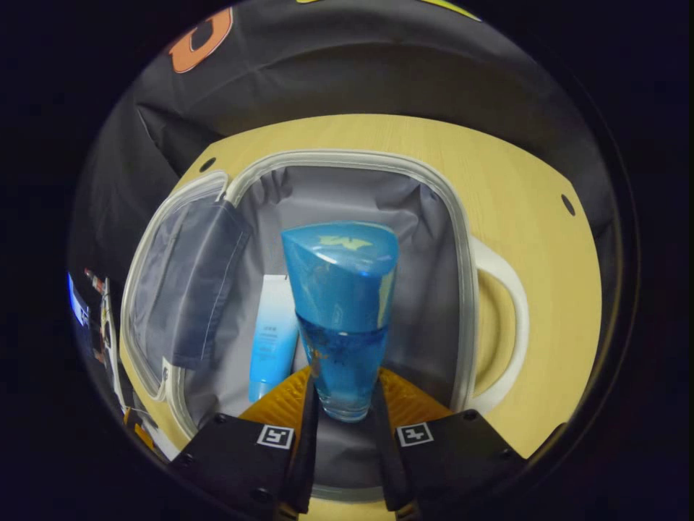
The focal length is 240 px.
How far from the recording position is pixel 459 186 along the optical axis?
27.3 cm

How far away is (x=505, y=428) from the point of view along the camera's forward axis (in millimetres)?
131

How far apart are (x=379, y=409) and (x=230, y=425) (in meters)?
0.064

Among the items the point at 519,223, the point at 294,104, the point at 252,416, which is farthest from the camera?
the point at 294,104

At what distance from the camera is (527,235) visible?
22.8cm

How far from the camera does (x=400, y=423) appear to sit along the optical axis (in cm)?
6.9

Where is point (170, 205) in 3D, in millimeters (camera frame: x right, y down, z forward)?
(-295, -116, 309)

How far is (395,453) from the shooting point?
0.048 metres

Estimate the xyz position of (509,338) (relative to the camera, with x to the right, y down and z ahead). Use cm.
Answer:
(16.0, 8.0, 18.0)

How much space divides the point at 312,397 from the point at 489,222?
0.269 m

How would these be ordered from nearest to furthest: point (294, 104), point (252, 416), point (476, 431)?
point (476, 431)
point (252, 416)
point (294, 104)

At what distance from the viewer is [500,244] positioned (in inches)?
8.93

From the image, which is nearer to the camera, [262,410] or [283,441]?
[283,441]

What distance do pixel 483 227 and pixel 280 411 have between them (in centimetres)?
27.2

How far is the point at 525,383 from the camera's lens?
15.1 centimetres

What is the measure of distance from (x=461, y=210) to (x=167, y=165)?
26.99 inches

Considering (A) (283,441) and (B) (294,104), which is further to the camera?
(B) (294,104)

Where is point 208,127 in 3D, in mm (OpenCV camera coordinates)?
(-332, -385, 422)

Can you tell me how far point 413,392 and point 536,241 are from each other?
0.857ft

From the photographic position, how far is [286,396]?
92mm

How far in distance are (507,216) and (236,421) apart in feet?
1.087

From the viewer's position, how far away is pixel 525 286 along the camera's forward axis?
0.657 feet
